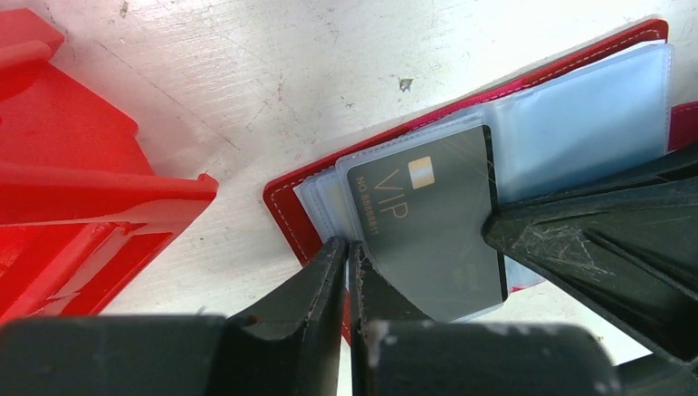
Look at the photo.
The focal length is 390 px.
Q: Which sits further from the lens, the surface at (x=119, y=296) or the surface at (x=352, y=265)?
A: The surface at (x=119, y=296)
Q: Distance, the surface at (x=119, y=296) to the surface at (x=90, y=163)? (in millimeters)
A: About 88 millimetres
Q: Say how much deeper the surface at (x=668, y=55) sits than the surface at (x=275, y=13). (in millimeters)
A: About 23 millimetres
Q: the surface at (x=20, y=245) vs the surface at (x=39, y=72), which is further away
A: The surface at (x=20, y=245)
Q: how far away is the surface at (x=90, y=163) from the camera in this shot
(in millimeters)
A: About 86 millimetres
